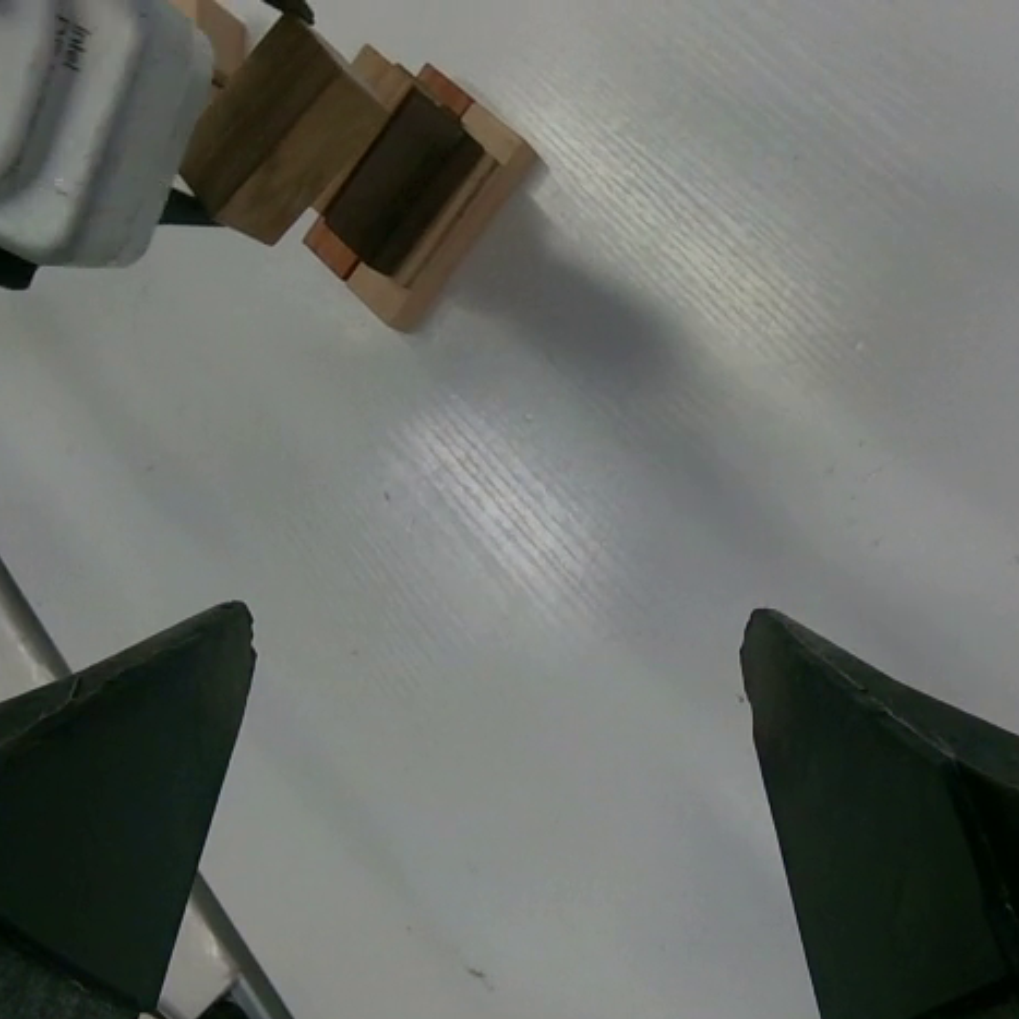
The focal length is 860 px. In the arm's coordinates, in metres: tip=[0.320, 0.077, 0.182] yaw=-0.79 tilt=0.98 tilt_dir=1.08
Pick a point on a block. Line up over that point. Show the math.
Block: pixel (293, 121)
Where the gripper would land: (706, 589)
Offset right in the image ≈ -0.095 m
Offset up in the image ≈ 0.138 m
Image right, in the arm's axes = (cos(yaw), sin(yaw)) = (cos(-0.79), sin(-0.79)) = (0.704, -0.710)
Image up, in the arm's axes = (-sin(yaw), cos(yaw)) = (0.710, 0.704)
Move = offset right × image right + offset up × image up = -0.095 × (0.704, -0.710) + 0.138 × (0.710, 0.704) = (0.031, 0.165) m
New position = tip + move = (0.320, 0.077) + (0.031, 0.165) = (0.351, 0.242) m
Distance to move = √(0.031² + 0.165²) = 0.168 m
Lined up to begin with (within 0.02 m)? 0.168 ≥ 0.02, so no
